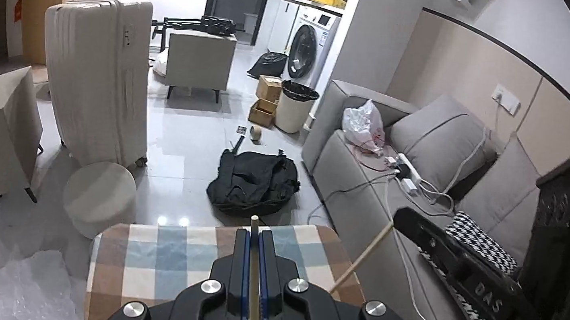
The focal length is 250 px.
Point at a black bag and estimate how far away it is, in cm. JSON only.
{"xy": [253, 183], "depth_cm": 106.9}
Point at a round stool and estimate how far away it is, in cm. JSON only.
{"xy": [100, 195], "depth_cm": 69.8}
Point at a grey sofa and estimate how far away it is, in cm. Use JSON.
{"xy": [374, 193], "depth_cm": 79.0}
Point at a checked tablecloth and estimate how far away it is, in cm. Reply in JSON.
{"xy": [156, 265], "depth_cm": 43.6}
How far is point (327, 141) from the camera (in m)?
1.115
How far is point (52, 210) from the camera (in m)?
0.763
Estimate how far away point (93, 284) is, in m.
0.364
